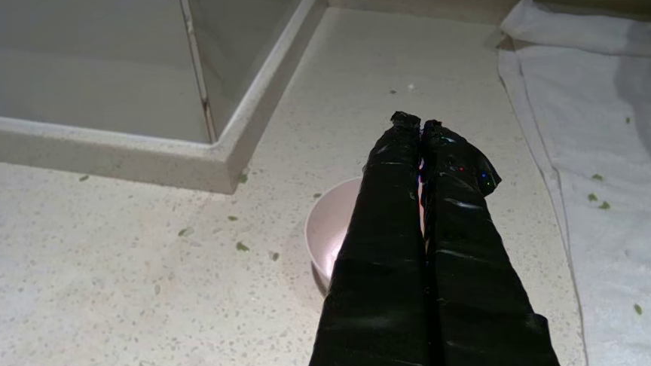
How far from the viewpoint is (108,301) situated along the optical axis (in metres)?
0.38

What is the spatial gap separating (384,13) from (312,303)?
50.1cm

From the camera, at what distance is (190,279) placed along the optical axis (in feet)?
1.27

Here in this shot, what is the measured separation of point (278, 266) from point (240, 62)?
198 millimetres

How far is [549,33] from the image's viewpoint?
61.9 cm

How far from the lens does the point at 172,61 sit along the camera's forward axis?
0.39 m

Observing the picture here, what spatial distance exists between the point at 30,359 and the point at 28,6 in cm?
25.1

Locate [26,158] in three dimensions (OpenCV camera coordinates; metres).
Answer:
(-0.272, -0.022, 0.478)

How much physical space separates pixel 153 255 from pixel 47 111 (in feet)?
0.55

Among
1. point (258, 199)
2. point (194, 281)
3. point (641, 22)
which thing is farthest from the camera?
point (641, 22)

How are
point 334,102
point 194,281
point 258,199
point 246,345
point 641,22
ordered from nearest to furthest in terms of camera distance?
point 246,345
point 194,281
point 258,199
point 334,102
point 641,22

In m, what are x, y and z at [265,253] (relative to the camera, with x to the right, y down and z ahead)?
(-0.047, 0.057, 0.404)

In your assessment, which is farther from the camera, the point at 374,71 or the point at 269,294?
the point at 374,71

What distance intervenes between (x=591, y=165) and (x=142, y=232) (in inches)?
16.69

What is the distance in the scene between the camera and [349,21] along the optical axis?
70.9 cm

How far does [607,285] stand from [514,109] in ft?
0.79

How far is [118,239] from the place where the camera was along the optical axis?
0.42 m

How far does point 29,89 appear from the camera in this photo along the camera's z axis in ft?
1.44

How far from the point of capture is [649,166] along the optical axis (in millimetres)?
469

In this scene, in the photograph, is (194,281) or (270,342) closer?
(270,342)

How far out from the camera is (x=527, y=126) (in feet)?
1.71

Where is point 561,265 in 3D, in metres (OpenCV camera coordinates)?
(0.193, 0.068, 0.388)

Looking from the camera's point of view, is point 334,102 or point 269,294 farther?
point 334,102
